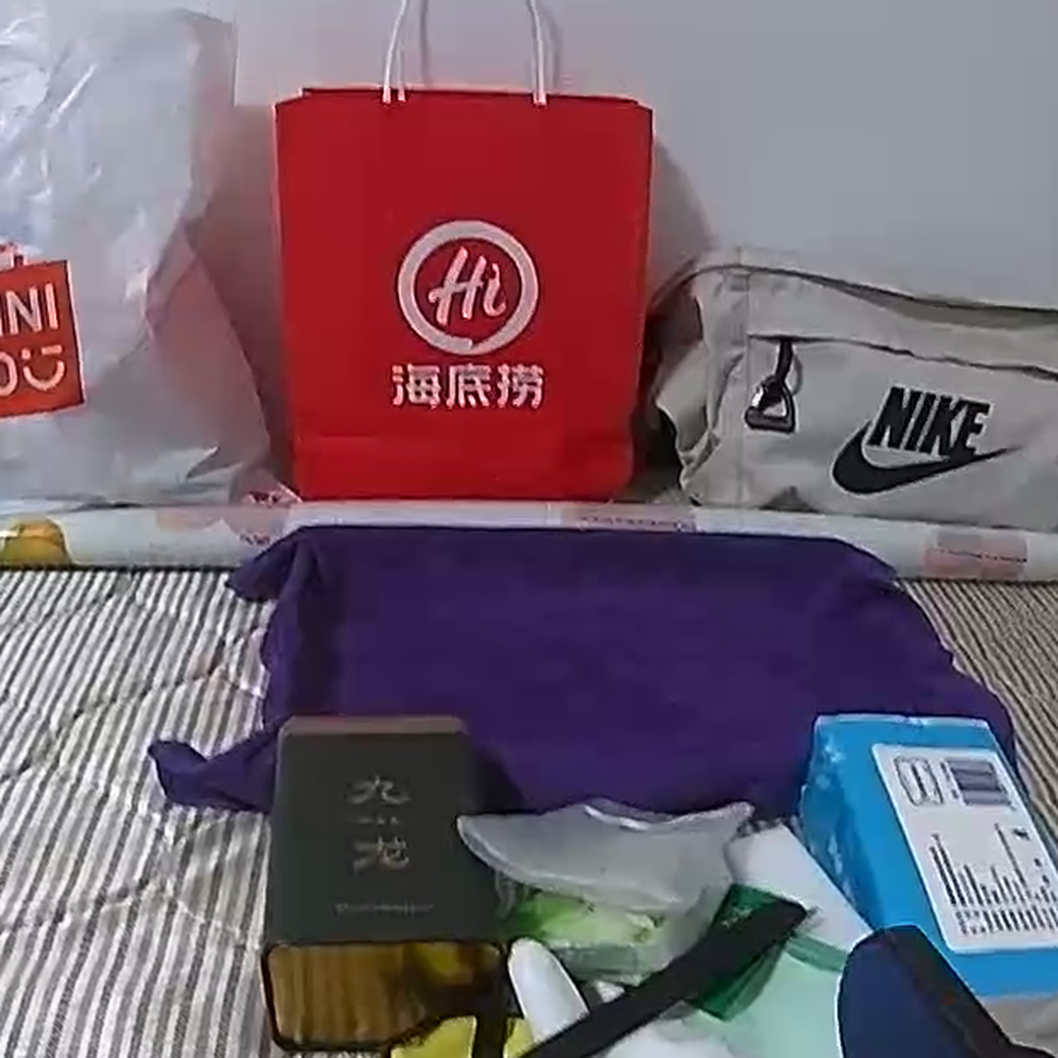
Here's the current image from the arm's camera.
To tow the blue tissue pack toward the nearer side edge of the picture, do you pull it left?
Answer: No
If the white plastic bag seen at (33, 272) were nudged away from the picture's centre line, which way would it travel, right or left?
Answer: Left
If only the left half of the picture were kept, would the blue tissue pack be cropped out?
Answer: Yes
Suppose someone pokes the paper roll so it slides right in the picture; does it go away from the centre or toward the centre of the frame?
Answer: Away from the centre
